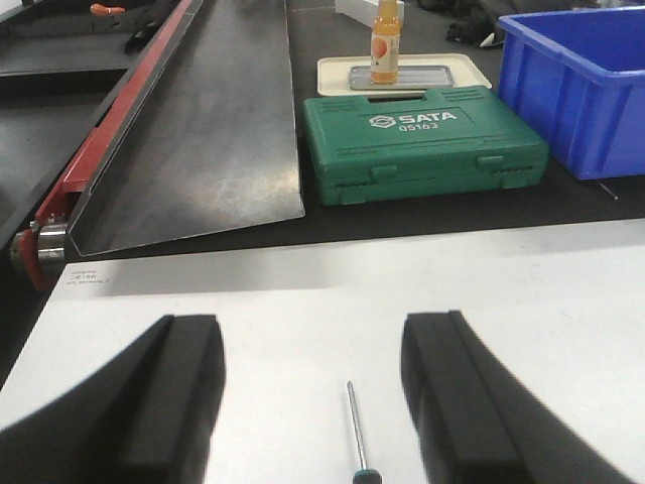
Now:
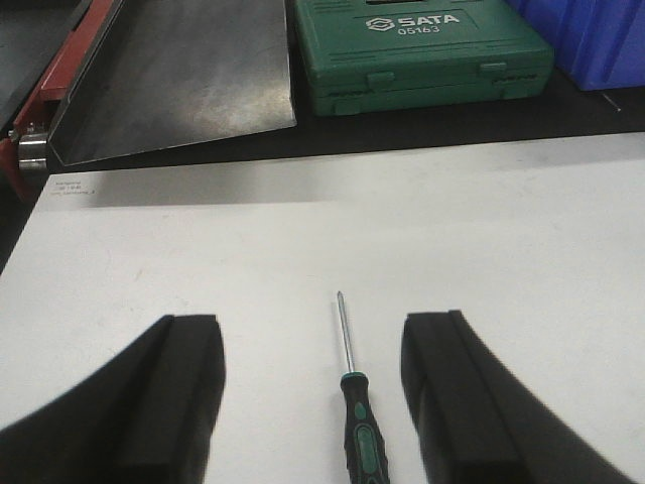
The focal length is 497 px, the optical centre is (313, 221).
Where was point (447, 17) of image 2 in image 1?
[445, 114]
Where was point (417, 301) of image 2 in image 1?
hidden
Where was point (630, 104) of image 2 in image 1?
[626, 192]
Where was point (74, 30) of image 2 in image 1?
[96, 126]
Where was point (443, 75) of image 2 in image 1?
[444, 167]
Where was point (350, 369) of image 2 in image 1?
[362, 466]
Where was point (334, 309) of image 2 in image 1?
[344, 400]
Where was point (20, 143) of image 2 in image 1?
[40, 234]
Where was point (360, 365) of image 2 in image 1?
[372, 461]
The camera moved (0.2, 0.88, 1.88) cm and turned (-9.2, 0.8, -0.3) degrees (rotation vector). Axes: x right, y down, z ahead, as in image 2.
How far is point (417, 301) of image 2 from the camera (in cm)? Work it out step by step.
Match in image 1: hidden, so can't triangulate
Depth: about 52.2 cm
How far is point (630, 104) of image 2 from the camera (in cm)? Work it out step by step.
Match in image 1: (626, 192)
Lens distortion: small
Without the rotation = (626, 192) rotated by (9.2, -0.8, 0.3) degrees = (624, 113)
Disparity in y = 113 - 104 = 9 px, too small to triangulate
Depth: about 73.1 cm
